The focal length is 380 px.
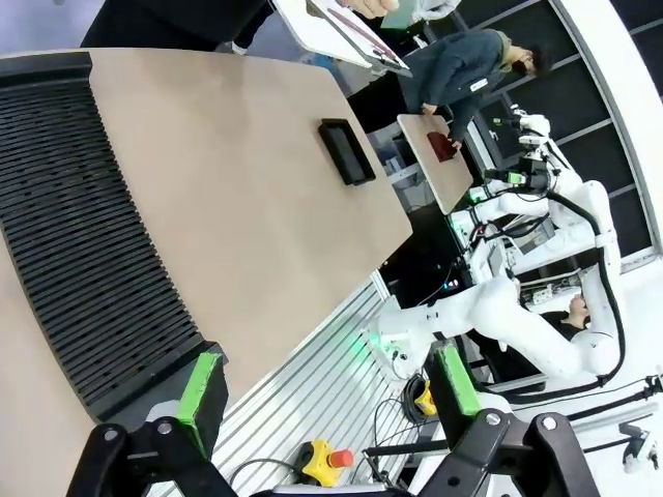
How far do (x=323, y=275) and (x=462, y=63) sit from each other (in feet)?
5.305

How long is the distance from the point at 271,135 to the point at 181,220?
32.3 cm

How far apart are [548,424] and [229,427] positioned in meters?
0.642

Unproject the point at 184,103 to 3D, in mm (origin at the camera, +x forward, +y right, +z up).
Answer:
(586, -254, 264)

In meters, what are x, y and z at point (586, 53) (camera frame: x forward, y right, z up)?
(3.224, 3.023, 2.370)

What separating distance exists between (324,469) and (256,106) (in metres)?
0.759

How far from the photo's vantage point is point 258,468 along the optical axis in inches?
24.52

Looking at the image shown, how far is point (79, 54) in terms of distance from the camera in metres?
0.391

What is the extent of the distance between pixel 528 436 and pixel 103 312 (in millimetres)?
410

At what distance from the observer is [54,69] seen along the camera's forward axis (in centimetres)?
35.5

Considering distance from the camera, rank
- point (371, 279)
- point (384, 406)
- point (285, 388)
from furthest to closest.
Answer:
point (371, 279)
point (384, 406)
point (285, 388)

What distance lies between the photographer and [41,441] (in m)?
0.257

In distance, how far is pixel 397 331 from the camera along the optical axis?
1.033m

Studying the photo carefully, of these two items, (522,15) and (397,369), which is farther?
(522,15)

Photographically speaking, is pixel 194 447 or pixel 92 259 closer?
pixel 194 447

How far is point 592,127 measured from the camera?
3612 millimetres

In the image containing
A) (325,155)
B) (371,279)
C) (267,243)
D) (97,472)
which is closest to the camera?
(97,472)

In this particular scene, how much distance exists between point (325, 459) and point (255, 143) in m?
0.643

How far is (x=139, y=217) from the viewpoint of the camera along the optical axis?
436 mm

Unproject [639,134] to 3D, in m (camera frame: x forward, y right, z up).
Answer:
(3.135, 3.601, 1.400)

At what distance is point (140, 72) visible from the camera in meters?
0.522

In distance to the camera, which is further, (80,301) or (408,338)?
(408,338)

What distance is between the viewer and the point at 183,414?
0.340ft
